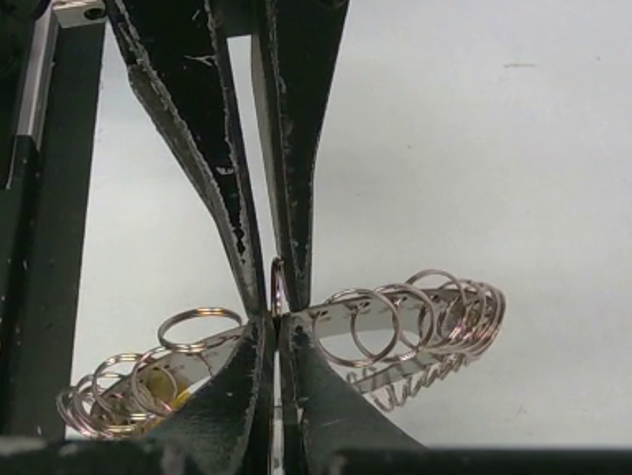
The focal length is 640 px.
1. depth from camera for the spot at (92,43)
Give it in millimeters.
It's 469 millimeters away.
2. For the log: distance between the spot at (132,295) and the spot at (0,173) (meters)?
My estimate is 0.116 meters.
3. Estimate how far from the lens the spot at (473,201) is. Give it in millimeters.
437 millimeters, roughly.
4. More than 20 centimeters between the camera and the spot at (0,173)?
Yep.
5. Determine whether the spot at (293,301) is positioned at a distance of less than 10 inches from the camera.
Yep.
